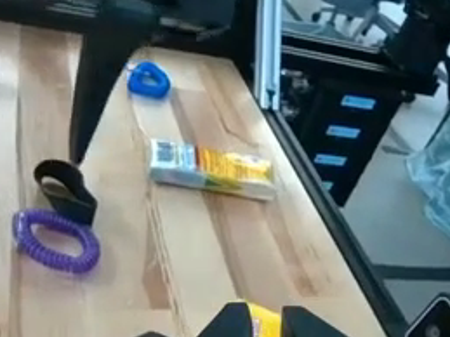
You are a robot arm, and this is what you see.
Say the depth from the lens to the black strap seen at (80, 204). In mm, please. about 351 millimetres
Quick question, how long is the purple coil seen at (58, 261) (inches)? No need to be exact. about 2 inches
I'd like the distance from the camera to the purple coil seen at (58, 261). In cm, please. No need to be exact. about 32 centimetres
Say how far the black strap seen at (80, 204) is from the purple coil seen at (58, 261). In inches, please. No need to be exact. about 2 inches
